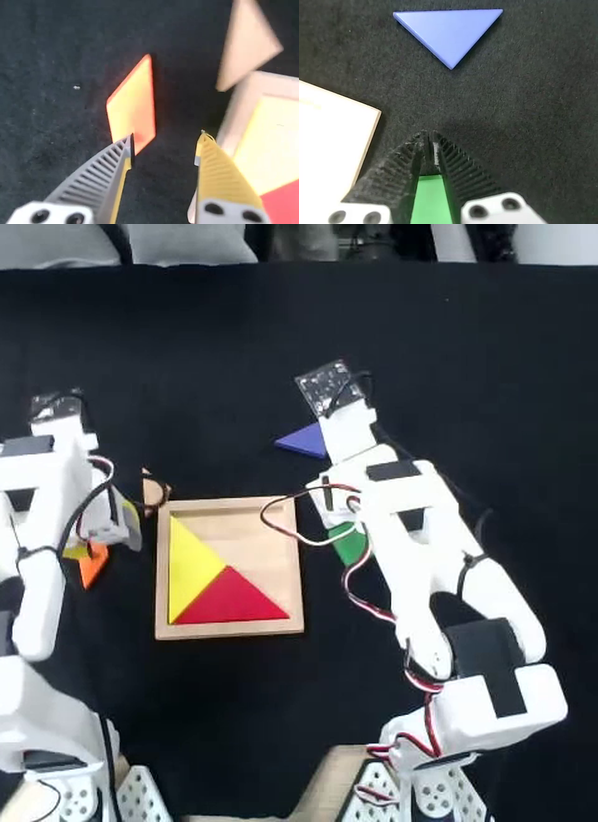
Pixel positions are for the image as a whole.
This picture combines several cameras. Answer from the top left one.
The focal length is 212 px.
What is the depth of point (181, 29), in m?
0.100
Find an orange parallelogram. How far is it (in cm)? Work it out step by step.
Location: (132, 109)
Opposite edges: (106, 106), (154, 103)
Size in the image = √((154 - 106)² + (106 - 103)²) = 48 px
Real size ≈ 2.7 cm
Distance from the camera = focal length × real size / size in the image = 212 × 2.7 / 48 = 11.9 cm
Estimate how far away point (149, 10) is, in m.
0.097
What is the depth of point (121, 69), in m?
0.108
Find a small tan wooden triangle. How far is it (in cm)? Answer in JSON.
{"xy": [244, 44], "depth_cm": 10.6}
